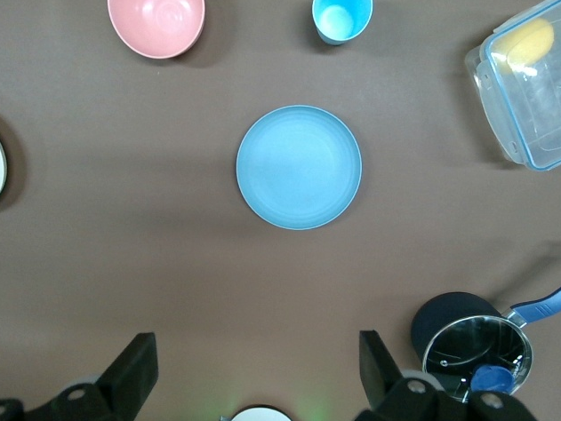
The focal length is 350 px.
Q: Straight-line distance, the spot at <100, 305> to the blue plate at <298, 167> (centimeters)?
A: 46.1 cm
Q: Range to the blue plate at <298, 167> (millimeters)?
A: 564 mm
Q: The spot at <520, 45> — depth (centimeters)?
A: 44.1 cm
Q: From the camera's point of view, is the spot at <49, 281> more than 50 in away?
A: no
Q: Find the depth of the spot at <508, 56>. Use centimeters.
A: 44.4 cm
